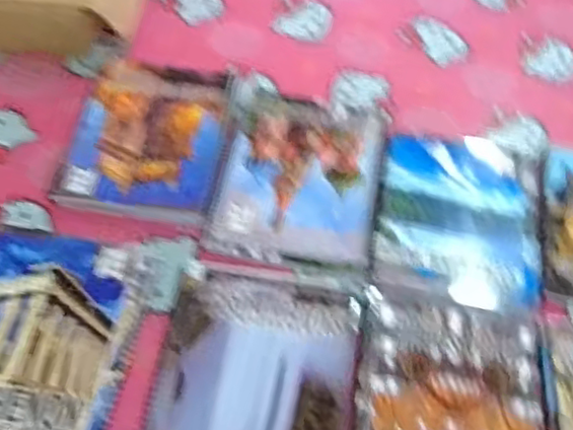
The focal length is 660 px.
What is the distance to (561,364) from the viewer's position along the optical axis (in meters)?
0.595

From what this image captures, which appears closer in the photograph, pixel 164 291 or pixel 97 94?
pixel 164 291

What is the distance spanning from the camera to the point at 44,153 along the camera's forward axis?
0.709 m

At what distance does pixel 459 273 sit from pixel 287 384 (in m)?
0.201

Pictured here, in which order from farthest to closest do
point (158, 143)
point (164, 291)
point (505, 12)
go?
1. point (505, 12)
2. point (158, 143)
3. point (164, 291)

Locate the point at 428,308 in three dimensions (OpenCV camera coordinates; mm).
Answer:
(133, 86, 618)

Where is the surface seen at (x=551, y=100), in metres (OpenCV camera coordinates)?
(0.320, -0.139, 0.787)

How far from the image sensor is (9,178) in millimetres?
683

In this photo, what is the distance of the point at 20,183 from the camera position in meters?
0.686

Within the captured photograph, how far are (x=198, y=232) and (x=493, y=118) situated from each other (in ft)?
1.208

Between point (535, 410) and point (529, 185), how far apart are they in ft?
0.799

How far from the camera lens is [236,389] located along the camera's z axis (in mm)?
568

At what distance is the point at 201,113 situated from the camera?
721 millimetres

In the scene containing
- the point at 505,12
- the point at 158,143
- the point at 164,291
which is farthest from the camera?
the point at 505,12

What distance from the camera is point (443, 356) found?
59.5cm

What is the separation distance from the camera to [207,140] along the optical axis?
70.1 centimetres

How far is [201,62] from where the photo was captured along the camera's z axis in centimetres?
78.6

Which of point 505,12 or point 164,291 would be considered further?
point 505,12

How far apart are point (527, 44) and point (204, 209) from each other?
19.04 inches

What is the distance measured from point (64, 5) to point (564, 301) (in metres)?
0.631

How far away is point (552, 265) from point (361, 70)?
1.062 feet

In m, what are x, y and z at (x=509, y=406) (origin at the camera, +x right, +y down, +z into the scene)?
(0.193, 0.164, 0.573)
